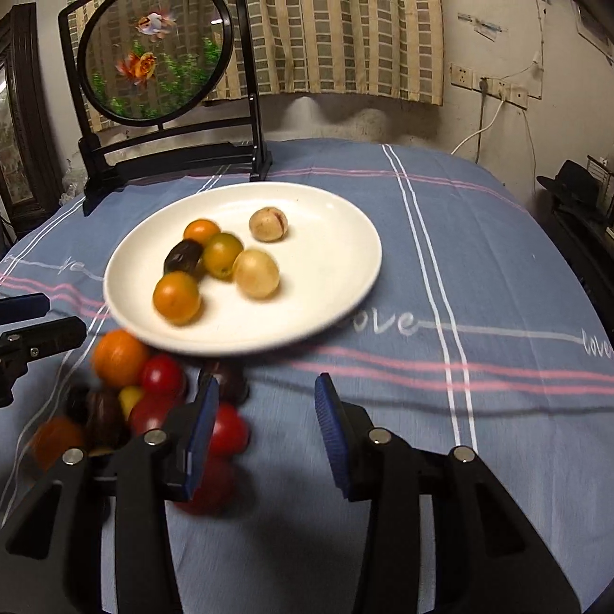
From the camera's viewpoint, would 'go left of the smooth orange fruit at (119, 359)' be a good hint for finding the tan round fruit at (255, 269)? Answer in JSON.
=> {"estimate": "no"}
If the tan round fruit at (255, 269) were shoved sideways into the smooth orange fruit at (119, 359), which side of the tan round fruit at (255, 269) would take the hit, right or left, as the camera sees it? Answer in JSON.
=> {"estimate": "left"}
